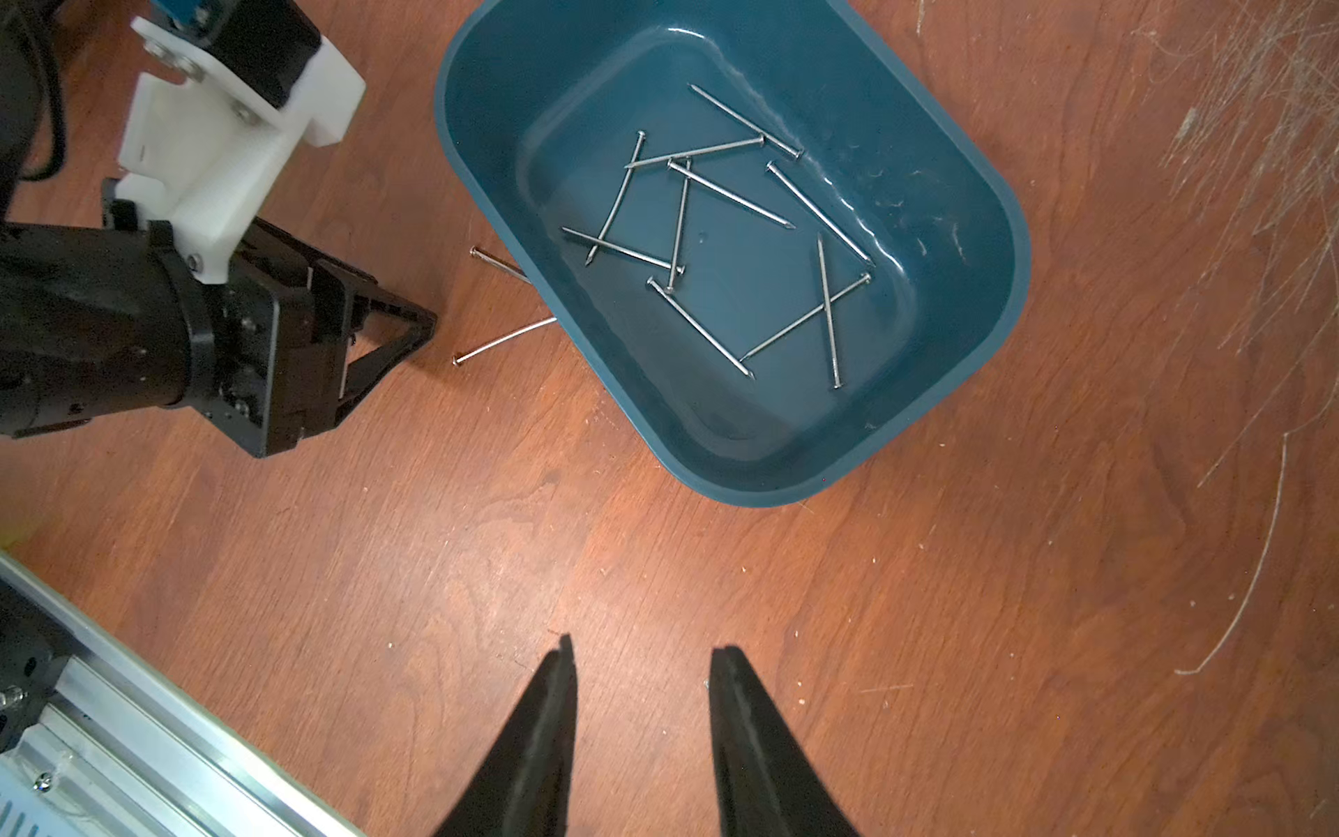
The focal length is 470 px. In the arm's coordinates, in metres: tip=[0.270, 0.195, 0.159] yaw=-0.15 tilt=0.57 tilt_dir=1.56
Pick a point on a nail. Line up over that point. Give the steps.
Nail: at (676, 167)
Going straight down, the gripper lands at: (678, 547)
Error right in the image ≈ 0.000 m
Error up in the image ≈ 0.188 m
Image right, in the arm's axes = (cos(yaw), sin(yaw)) = (cos(-0.15), sin(-0.15)) = (0.989, -0.149)
Image up, in the arm's axes = (-sin(yaw), cos(yaw)) = (0.149, 0.989)
Move = error right × image right + error up × image up = 0.000 × (0.989, -0.149) + 0.188 × (0.149, 0.989) = (0.028, 0.186) m
Target = tip + move = (0.270, 0.195) + (0.028, 0.186) = (0.298, 0.381) m
Distance to move = √(0.028² + 0.186²) = 0.188 m
Lined up before the move (within 0.02 m)? 0.188 ≥ 0.02, so no
